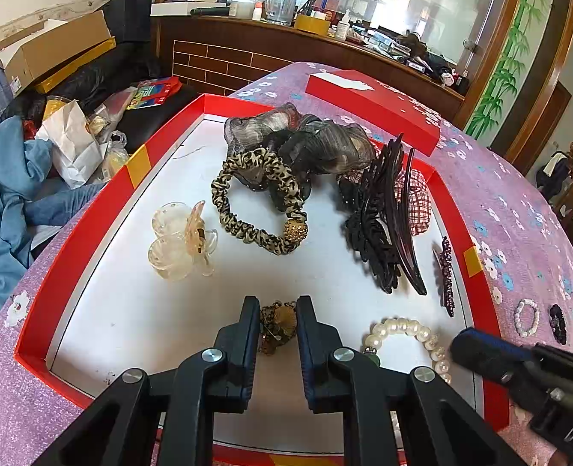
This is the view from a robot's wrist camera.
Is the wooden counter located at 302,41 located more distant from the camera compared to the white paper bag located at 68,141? Yes.
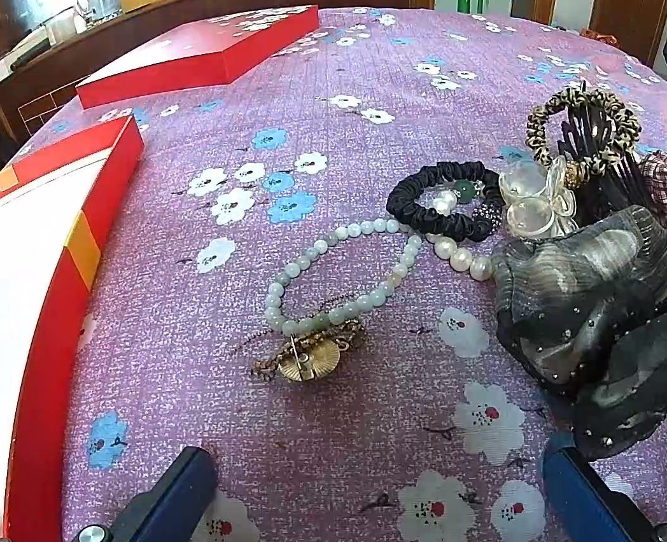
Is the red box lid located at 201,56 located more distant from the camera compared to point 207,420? Yes.
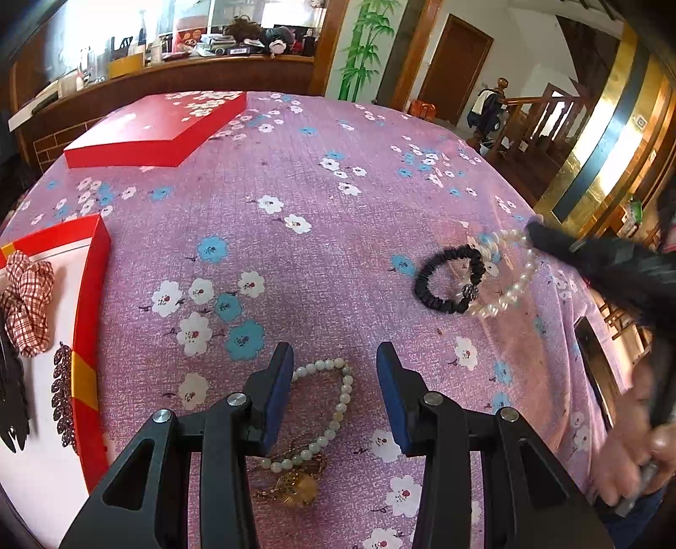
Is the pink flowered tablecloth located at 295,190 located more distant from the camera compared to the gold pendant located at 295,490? Yes.
